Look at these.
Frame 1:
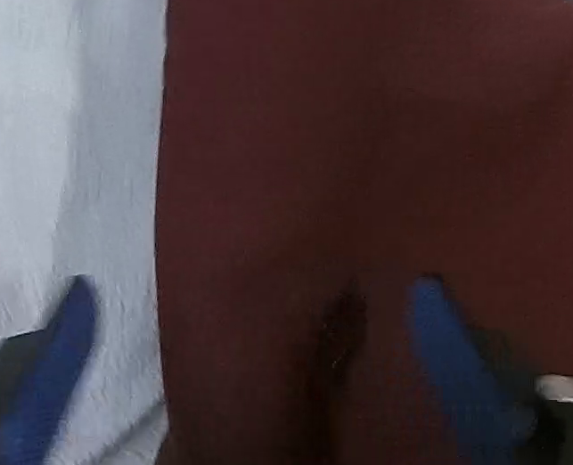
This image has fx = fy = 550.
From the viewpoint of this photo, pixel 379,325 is 15.9 centimetres away.
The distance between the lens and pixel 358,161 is 15.8 centimetres.
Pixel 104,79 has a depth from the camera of 18.3 centimetres.
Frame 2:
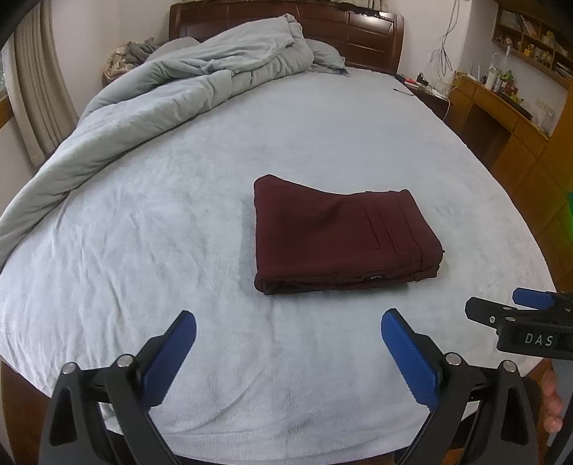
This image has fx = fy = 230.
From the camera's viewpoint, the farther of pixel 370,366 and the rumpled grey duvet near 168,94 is the rumpled grey duvet near 168,94.
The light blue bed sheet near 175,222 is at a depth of 44.1 centimetres.
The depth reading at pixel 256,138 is 66.9 centimetres.
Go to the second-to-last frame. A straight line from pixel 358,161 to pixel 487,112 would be 5.7 centimetres long.
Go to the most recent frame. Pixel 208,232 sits 43.0 centimetres from the camera.
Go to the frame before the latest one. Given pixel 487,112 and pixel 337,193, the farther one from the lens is pixel 487,112.
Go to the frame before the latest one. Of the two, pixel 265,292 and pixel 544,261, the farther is pixel 544,261.
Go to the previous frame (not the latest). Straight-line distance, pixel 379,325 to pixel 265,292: 3.9 centimetres.
